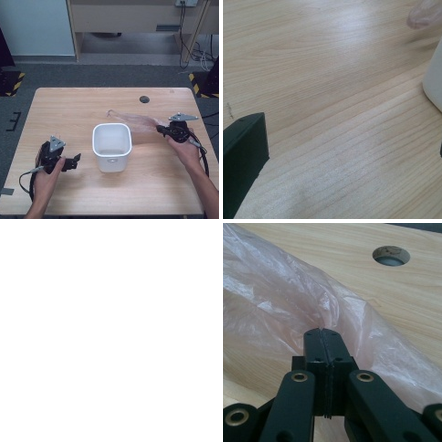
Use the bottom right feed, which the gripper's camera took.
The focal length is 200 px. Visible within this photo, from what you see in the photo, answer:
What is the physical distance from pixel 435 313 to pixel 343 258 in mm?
141

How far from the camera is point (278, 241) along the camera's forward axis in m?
0.32

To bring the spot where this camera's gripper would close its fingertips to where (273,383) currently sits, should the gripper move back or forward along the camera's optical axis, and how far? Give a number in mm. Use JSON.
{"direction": "forward", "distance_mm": 62}

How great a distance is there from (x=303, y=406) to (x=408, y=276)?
250 millimetres

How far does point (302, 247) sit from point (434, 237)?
0.640 ft

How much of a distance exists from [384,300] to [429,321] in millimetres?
51

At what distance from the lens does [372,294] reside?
9.61 inches

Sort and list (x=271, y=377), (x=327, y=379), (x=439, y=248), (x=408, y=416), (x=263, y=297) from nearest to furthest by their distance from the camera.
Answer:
(x=408, y=416), (x=327, y=379), (x=263, y=297), (x=271, y=377), (x=439, y=248)

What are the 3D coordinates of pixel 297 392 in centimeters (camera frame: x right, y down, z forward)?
(-1.1, 1.9, 6.2)

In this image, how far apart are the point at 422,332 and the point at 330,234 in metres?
0.22

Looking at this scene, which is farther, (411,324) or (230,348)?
(411,324)

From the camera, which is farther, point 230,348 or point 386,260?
point 386,260

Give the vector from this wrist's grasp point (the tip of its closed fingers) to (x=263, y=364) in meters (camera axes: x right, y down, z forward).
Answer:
(-0.058, 0.025, 0.072)

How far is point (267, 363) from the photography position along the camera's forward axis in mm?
186

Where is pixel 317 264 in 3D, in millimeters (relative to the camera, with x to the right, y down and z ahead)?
(-22, -96, 279)

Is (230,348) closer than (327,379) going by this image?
No

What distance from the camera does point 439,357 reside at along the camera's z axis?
19.6 cm

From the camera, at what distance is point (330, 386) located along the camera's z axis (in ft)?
0.26

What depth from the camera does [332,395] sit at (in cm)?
8.1

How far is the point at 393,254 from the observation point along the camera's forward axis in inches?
11.54

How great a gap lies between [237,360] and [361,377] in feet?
0.51

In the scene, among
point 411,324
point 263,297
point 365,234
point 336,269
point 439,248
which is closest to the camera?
point 263,297

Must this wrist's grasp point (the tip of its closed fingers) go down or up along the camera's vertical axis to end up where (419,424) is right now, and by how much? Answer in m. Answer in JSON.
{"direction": "down", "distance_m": 0.016}

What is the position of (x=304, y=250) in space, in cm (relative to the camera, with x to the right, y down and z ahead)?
(-4.3, -12.5, 29.9)

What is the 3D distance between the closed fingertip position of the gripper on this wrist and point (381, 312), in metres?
0.13

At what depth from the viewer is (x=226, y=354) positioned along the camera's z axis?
190 millimetres

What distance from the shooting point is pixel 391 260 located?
28.7 cm
